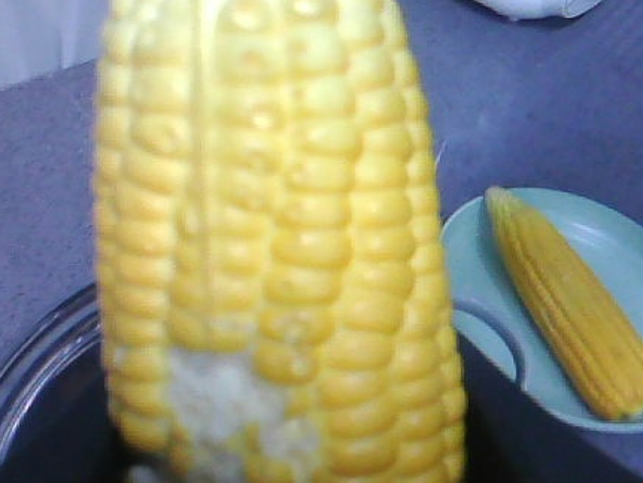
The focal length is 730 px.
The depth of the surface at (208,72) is 0.08 m.
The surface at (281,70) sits 0.08 m from the camera.
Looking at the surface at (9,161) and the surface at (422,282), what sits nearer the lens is the surface at (422,282).
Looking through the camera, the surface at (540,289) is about 0.50 m away.
